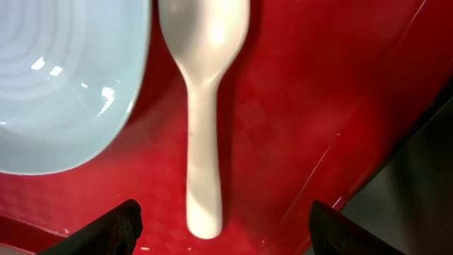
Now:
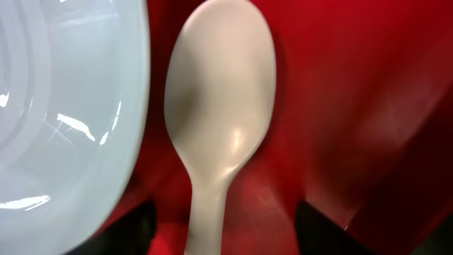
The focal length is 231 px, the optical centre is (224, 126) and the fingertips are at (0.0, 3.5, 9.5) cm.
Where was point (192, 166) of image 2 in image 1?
[188, 73]
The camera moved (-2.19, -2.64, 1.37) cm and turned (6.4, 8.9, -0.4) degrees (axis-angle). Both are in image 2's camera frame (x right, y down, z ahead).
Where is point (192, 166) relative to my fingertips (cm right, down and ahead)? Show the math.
In image 1: (188, 73)
Lens distortion: small
Corrected for the turn = (188, 73) rotated by (-6.4, -8.9, 0.4) degrees = (151, 98)
Shift in y = 98 − 166 = -68 px
Pixels from centre = 98 − 126 = -28 px
Depth = (focal length × move down − pixels from centre × move ahead) / shift = (231 × (-2.64) − (-28) × 1.37) / (-68) = (-609.84 − (-38.36)) / (-68) = -571.48 / (-68) = 8.4 cm
Right of the camera = (x − centre x) × depth / focal length = (192 − 224) × 8.4 / 231 = -1.2 cm
Down from the camera = (y − centre y) × depth / focal length = (166 − 126) × 8.4 / 231 = 1.5 cm
Offset = (right, down, depth) − fingertips = (-1.2, 1.5, 8.4) − (0.0, 3.5, 9.5) = (-1.2, -2.0, -1.1) cm
Between the fingers? no
